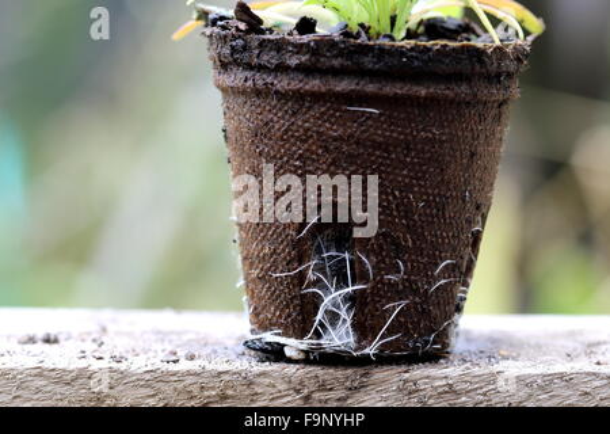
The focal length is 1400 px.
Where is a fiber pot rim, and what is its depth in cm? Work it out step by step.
Position in the image: (366, 54)
Opposite edges: (212, 49), (526, 60)
Apparent size = sqrt((526 - 212)^2 + (60 - 49)^2) = 314 px
Physical size ≈ 7.8 cm
Depth = focal length * physical size / apparent size = 1400 * 7.8 / 314 = 34.8 cm
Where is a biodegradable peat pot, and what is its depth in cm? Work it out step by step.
Position in the image: (385, 140)
Opposite edges: (366, 354), (369, 42)
Apparent size = sqrt((369 - 366)^2 + (354 - 42)^2) = 312 px
Physical size ≈ 7.9 cm
Depth = focal length * physical size / apparent size = 1400 * 7.9 / 312 = 35.4 cm
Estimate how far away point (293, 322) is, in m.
0.36
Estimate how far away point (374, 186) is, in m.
0.35
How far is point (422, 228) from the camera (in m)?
0.36
